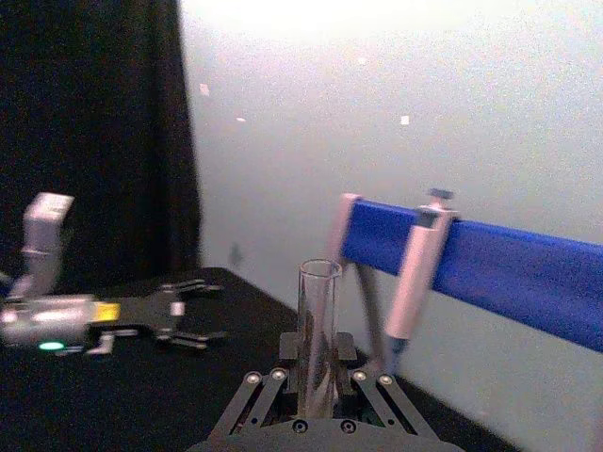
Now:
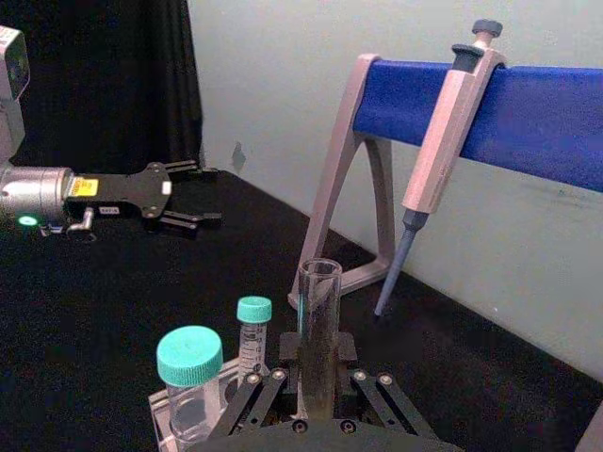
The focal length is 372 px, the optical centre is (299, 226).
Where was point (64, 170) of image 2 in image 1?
[88, 297]
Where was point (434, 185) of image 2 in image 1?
[412, 316]
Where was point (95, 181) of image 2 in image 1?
[115, 306]
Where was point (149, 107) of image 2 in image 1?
[152, 210]
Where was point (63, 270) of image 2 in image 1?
[71, 384]
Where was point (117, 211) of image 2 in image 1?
[134, 333]
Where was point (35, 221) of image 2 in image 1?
[60, 345]
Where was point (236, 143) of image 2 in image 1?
[234, 244]
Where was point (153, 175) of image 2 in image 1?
[165, 296]
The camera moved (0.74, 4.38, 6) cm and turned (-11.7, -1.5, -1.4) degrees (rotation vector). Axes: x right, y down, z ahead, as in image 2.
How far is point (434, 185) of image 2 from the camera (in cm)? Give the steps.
Same point in image 1: (412, 316)
Lens distortion: small
Corrected for the turn = (412, 316) rotated by (11.7, 1.5, 1.4) degrees = (418, 242)
Disparity in y = 242 - 185 = 57 px
Pixels from centre = 242 - 226 = 16 px
Depth = (focal length * move down - pixels from centre * move ahead) / disparity = (372 * 4.38 - 16 * 6) / 57 = (1629.36 - 96) / 57 = 1533.36 / 57 = 26.9 cm
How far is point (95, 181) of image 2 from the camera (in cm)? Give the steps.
Same point in image 1: (115, 306)
Lens distortion: small
Corrected for the turn = (115, 306) rotated by (11.7, 1.5, 1.4) degrees = (130, 224)
Disparity in y = 224 - 181 = 43 px
Pixels from centre = 224 - 226 = -2 px
Depth = (focal length * move down - pixels from centre * move ahead) / disparity = (372 * 4.38 - (-2) * 6) / 43 = (1629.36 - (-12)) / 43 = 1641.36 / 43 = 38.2 cm
